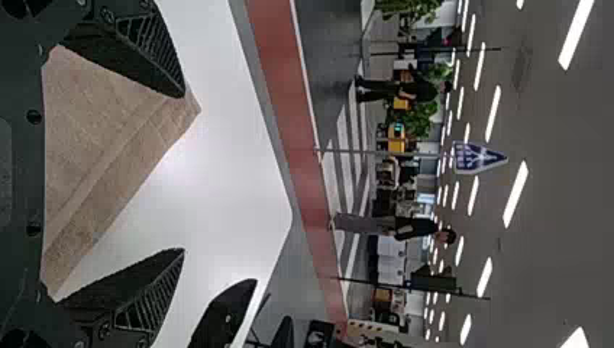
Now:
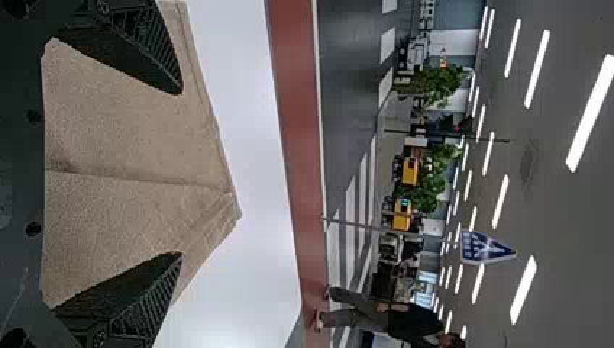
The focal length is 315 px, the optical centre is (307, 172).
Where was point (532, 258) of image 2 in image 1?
[523, 164]
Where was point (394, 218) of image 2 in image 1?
[389, 143]
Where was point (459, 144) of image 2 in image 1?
[450, 61]
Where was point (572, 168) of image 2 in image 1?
[565, 66]
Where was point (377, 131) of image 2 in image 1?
[363, 55]
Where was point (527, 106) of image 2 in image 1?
[520, 7]
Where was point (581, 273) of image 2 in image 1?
[570, 170]
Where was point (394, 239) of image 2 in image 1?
[390, 165]
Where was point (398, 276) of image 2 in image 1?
[397, 200]
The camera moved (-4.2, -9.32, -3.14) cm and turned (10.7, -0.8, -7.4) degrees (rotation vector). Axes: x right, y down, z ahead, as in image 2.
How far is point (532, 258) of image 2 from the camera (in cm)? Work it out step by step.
In image 1: (523, 164)
Lens distortion: small
Without the rotation = (523, 164) rotated by (-10.7, 0.8, 7.4) degrees = (530, 253)
Shift in y = 253 - 258 = -5 px, too small to triangulate
Depth by eye: about 440.7 cm
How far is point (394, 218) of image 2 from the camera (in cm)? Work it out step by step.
In image 1: (389, 143)
Lens distortion: small
Without the rotation = (389, 143) rotated by (-10.7, 0.8, 7.4) degrees = (393, 213)
Shift in y = 213 - 218 = -5 px, too small to triangulate
Depth by eye: about 774.4 cm
